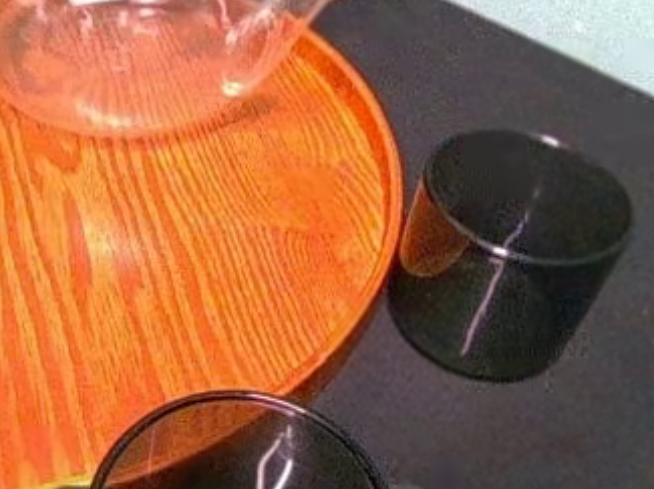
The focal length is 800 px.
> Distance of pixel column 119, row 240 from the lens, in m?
0.297 metres
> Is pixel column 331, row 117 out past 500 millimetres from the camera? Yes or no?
No
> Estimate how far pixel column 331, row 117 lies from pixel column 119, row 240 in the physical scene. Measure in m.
0.124 metres
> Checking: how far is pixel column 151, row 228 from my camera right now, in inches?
12.0 inches
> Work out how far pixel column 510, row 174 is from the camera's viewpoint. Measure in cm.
29.6 centimetres
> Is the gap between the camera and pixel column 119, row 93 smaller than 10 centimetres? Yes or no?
No
